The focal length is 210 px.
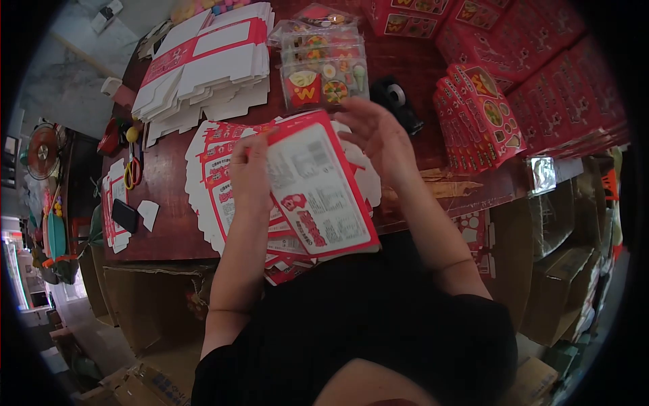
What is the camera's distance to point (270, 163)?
0.28 metres

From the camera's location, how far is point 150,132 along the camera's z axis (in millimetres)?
488

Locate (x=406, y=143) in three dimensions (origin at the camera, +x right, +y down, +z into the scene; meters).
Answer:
(0.116, -0.074, 0.255)

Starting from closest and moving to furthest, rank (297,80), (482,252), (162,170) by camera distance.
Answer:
(297,80) < (162,170) < (482,252)

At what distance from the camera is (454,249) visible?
0.962 feet

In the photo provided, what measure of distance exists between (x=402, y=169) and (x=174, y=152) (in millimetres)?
583

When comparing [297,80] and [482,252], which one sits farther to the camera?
[482,252]

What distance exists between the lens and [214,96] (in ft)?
1.57

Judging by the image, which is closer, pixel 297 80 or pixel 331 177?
pixel 331 177

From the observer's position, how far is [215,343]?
20.6 cm

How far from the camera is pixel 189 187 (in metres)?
0.41

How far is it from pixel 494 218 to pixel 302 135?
1.00m

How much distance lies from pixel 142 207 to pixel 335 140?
0.61 m

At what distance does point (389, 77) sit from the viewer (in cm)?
39.0

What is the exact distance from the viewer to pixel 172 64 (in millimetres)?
398

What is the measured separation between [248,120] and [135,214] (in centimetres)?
47.3

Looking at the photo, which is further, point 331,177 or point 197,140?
point 197,140

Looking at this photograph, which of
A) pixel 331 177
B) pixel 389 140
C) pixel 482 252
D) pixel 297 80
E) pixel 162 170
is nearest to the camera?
pixel 389 140

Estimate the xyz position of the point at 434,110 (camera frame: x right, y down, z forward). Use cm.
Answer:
(29.9, -23.0, 44.7)

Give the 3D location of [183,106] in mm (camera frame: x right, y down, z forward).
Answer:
(-407, -274, 479)

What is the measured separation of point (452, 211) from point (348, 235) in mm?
309

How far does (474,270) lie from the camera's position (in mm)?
274

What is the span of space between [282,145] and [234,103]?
33.4 centimetres
